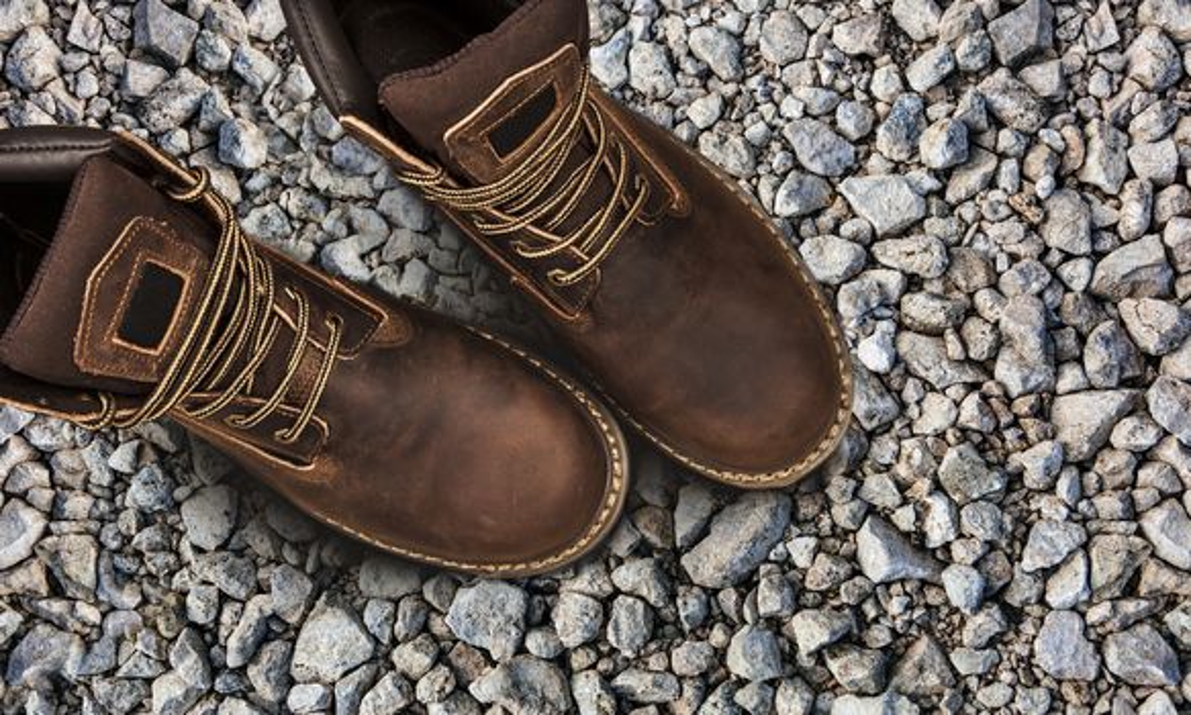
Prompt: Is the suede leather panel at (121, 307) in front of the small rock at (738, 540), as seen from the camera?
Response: yep

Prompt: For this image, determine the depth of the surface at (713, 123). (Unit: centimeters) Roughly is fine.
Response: The surface at (713, 123) sits about 103cm away.

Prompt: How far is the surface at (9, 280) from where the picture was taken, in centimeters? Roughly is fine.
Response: 84cm from the camera.

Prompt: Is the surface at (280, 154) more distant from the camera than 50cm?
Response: yep

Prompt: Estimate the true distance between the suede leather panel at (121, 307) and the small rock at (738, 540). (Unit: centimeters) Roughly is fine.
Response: approx 31cm

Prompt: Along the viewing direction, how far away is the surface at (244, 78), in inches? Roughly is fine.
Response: 41in from the camera.

